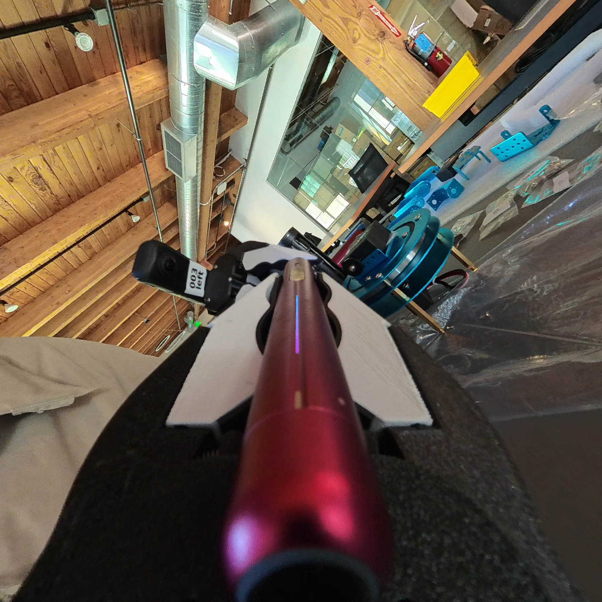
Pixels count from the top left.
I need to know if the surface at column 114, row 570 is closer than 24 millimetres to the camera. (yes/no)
No.
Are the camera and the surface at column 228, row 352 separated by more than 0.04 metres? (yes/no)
Yes.
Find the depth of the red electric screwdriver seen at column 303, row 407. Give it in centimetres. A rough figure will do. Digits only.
5
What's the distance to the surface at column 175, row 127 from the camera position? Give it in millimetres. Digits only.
3004
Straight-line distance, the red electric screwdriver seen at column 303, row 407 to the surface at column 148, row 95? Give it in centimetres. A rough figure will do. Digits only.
380
